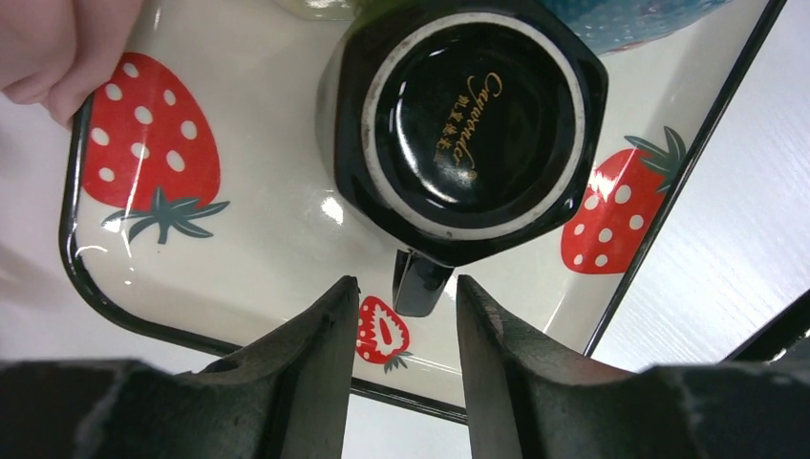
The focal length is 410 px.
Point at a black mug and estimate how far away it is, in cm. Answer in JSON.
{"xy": [462, 91], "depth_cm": 8.6}
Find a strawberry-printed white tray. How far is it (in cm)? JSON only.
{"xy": [212, 231], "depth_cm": 20.3}
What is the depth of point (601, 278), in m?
0.214
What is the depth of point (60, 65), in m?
0.135
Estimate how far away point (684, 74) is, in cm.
19.0
